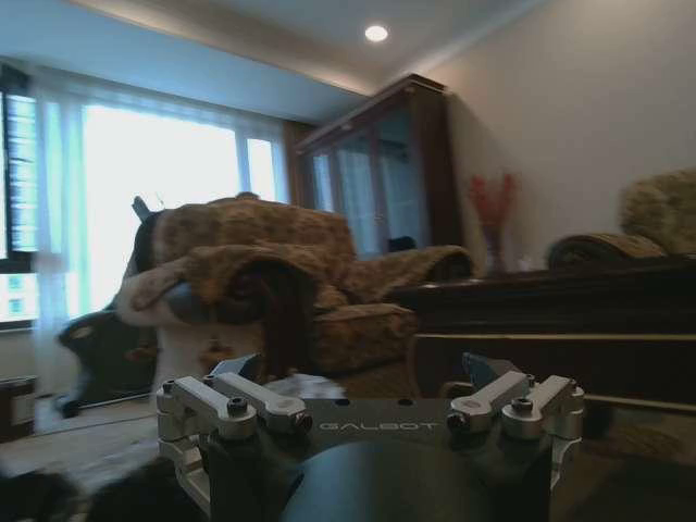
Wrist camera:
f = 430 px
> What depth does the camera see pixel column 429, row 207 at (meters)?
3.10 m
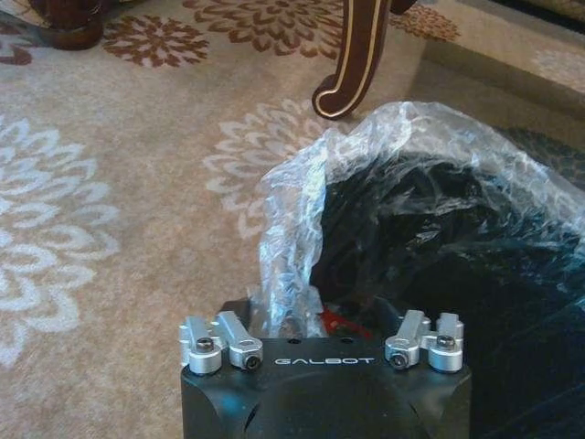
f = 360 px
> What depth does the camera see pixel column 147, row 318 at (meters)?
0.41 m
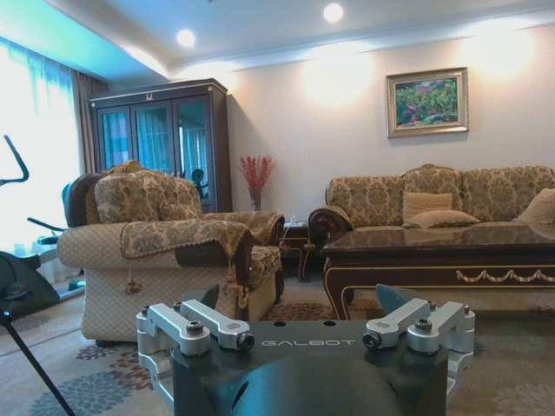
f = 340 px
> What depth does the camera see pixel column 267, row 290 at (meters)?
2.20 m
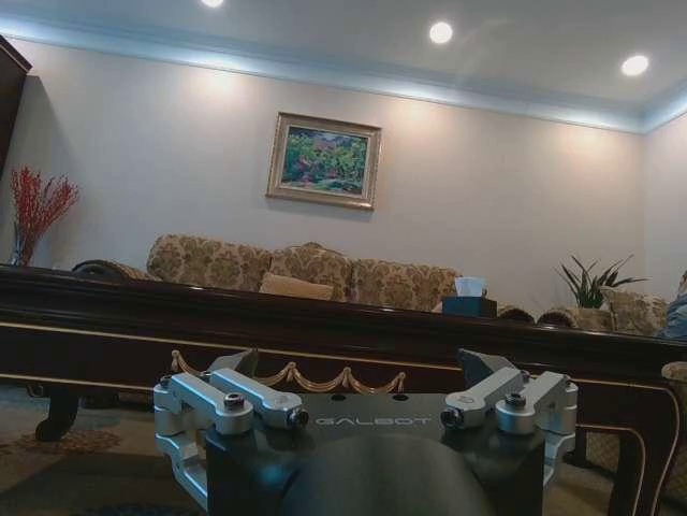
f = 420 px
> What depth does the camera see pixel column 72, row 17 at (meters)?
3.07 m
